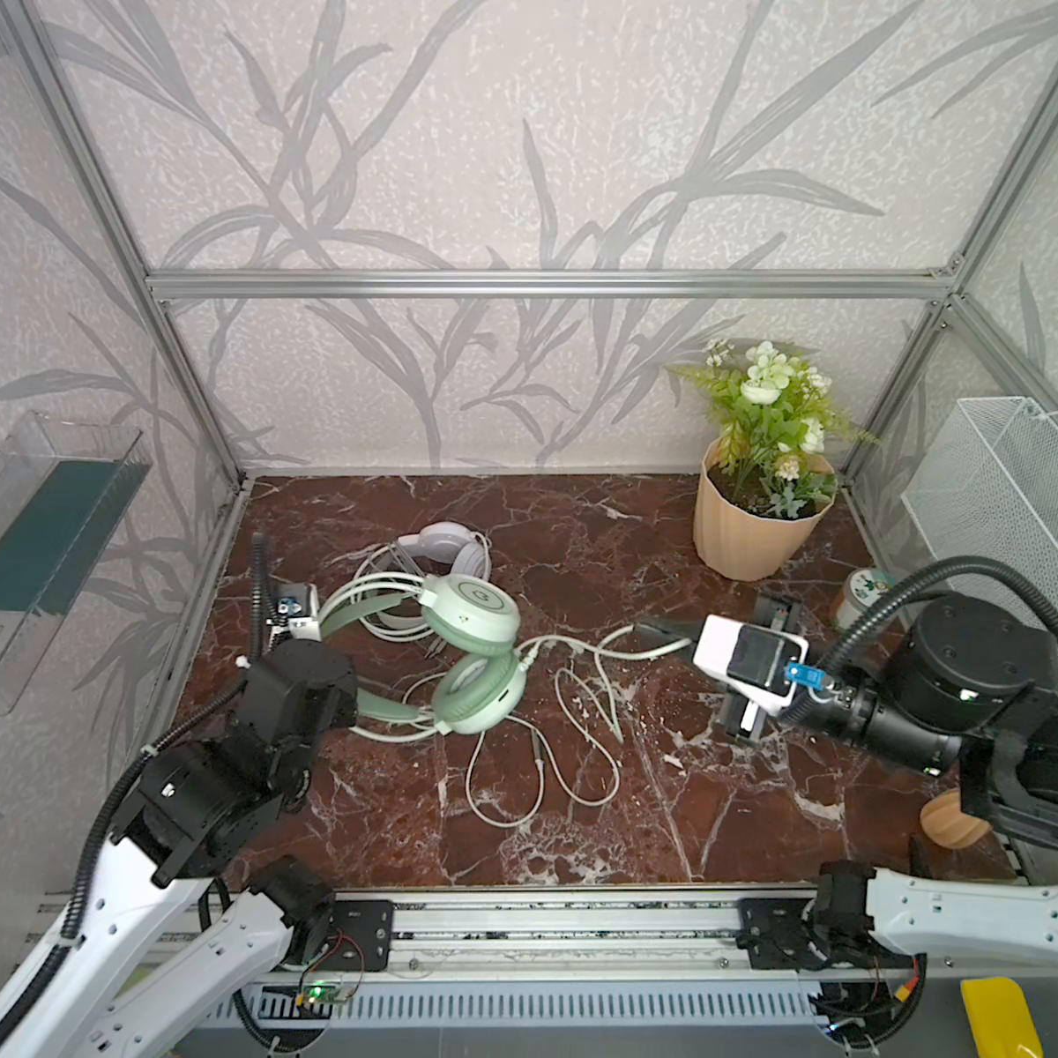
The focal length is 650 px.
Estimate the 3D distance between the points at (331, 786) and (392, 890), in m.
0.156
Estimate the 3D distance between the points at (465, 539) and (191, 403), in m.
0.529
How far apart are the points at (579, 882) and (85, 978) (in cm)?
54.4
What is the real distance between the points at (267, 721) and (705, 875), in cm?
60.0
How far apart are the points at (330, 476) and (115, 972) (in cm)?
92.5
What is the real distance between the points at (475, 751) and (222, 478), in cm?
73.4
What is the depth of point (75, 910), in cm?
41.0
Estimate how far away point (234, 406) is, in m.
1.150
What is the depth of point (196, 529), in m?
1.159
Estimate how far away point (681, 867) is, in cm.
80.5
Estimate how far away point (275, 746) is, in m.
0.470
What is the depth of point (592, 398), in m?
1.166
